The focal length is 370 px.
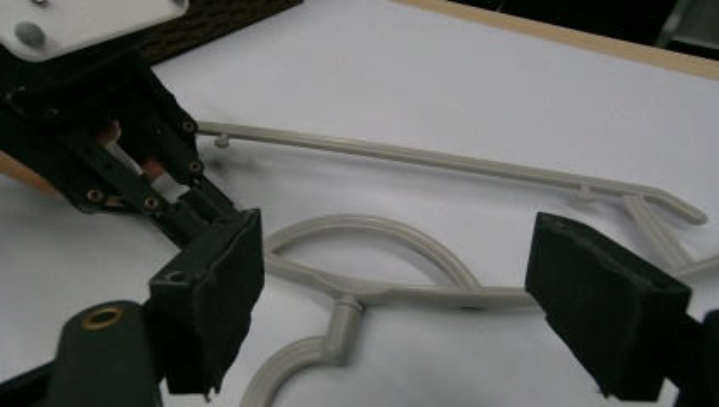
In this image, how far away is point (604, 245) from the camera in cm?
7.9

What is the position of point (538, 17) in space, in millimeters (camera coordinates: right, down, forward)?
(720, -745, 1469)

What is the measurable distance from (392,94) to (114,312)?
11.51 inches

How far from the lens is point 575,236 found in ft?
0.272

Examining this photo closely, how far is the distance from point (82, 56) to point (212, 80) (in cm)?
21.0

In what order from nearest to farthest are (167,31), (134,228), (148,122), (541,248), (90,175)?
(541,248) → (90,175) → (148,122) → (134,228) → (167,31)

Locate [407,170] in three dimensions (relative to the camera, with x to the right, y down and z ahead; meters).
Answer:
(0.034, -0.023, 0.254)

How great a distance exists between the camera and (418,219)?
22.3cm

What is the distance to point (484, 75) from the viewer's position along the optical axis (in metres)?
0.334

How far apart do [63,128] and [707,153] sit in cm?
37.4

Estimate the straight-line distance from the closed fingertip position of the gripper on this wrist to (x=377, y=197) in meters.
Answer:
0.126

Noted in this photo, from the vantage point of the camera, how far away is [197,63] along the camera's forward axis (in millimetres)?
384

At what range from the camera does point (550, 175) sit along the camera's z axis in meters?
0.231

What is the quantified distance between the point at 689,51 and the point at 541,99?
1531mm

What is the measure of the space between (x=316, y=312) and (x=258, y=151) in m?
0.141

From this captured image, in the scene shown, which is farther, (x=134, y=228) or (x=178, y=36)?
(x=178, y=36)

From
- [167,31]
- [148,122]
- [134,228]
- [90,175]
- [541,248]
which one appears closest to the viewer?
[541,248]

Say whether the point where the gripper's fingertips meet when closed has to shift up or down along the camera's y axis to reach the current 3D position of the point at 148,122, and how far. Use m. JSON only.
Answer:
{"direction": "up", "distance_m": 0.048}

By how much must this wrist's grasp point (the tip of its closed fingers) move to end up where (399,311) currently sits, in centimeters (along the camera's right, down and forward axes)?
(1.1, 4.7, 7.1)

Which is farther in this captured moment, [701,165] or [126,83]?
[701,165]

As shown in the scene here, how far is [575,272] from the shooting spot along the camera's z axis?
0.081 meters

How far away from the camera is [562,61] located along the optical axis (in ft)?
1.122

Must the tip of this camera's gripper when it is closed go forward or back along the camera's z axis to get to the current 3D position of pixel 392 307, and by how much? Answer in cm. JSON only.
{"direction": "forward", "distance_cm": 7.3}

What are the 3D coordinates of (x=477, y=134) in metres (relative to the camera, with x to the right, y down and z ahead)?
(0.089, -0.051, 0.276)

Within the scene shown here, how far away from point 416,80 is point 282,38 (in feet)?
0.579

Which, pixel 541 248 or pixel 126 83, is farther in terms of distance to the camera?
pixel 126 83

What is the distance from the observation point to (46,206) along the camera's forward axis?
0.251 metres
